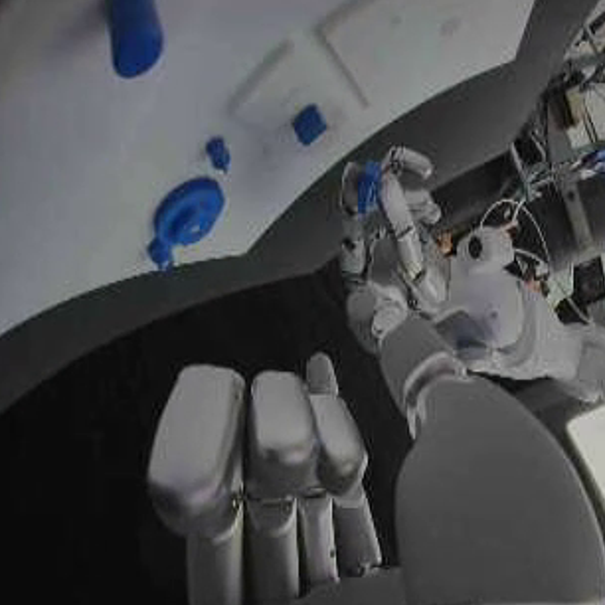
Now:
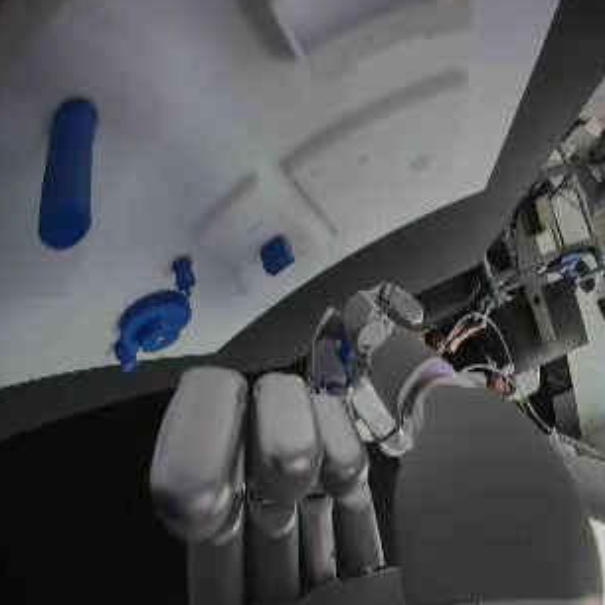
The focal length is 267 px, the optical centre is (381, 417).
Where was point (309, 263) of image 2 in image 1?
[341, 137]
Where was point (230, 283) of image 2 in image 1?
[263, 163]
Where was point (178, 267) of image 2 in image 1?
[213, 149]
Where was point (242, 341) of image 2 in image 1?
[275, 235]
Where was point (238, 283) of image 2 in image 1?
[271, 163]
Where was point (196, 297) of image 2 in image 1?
[230, 180]
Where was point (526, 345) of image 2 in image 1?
[560, 242]
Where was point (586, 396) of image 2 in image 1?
out of view
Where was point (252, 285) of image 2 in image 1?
[285, 163]
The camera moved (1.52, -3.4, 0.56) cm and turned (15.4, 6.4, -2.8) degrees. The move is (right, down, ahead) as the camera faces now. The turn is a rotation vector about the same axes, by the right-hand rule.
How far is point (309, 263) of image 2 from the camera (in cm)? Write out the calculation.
Same point in image 1: (341, 137)
Lens distortion: too large to triangulate
Estimated depth ≈ 24.8 cm
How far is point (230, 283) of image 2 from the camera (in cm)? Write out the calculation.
Same point in image 1: (263, 163)
Lens distortion: too large to triangulate
Estimated depth ≈ 20.1 cm
